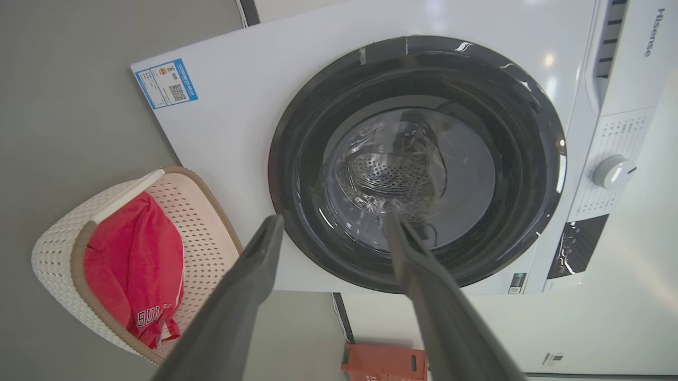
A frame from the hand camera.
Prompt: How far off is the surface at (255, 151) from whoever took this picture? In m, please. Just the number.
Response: 0.524

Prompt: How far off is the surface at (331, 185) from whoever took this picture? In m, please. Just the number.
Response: 0.549

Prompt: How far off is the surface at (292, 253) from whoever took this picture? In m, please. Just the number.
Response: 0.650

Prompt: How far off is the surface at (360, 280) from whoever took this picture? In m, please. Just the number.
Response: 0.612

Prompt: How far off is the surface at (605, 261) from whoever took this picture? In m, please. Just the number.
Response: 0.622

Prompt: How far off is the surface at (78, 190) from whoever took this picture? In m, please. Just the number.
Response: 0.400

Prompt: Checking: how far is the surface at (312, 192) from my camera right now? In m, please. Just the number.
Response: 0.537

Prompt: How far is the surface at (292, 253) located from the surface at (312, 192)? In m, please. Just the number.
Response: 0.197

